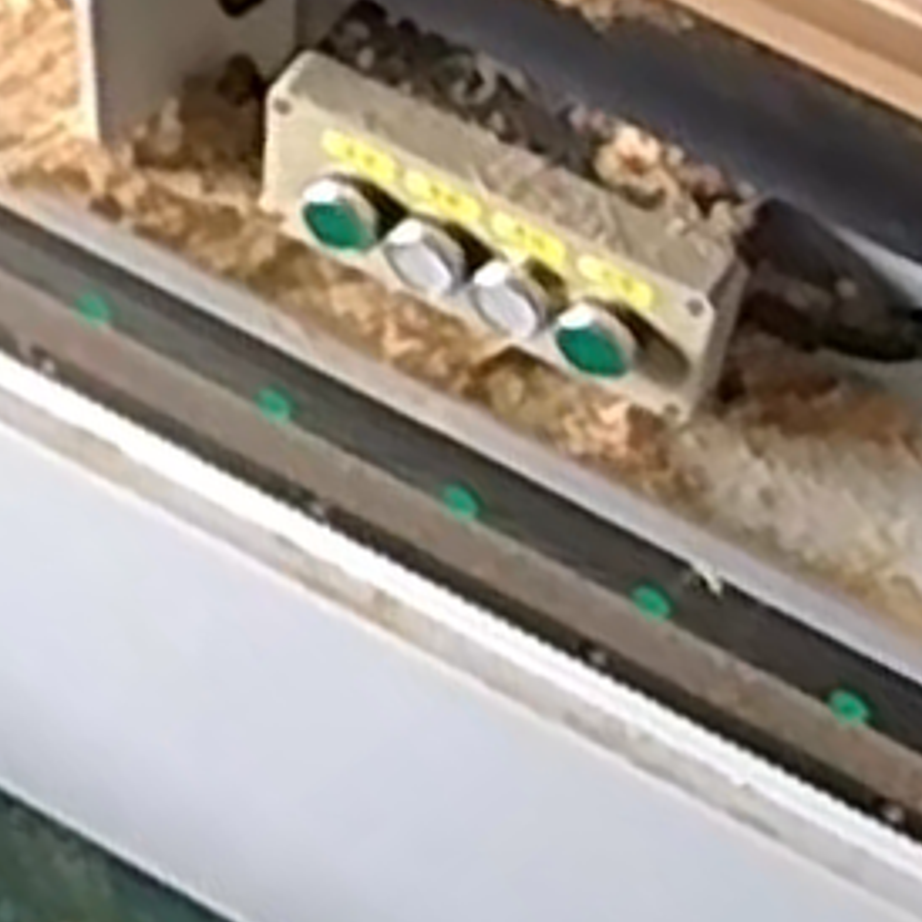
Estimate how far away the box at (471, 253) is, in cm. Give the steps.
Endpoints: (265, 129), (728, 344)
Actual size ≈ 17.3 cm
Size in pixels = √((728 - 265)² + (344 - 129)²) = 510 px
Focal length ≈ 2520 px
Distance = focal length · actual size / size in pixels = 2520 · 17.3 / 510 = 85.5 cm
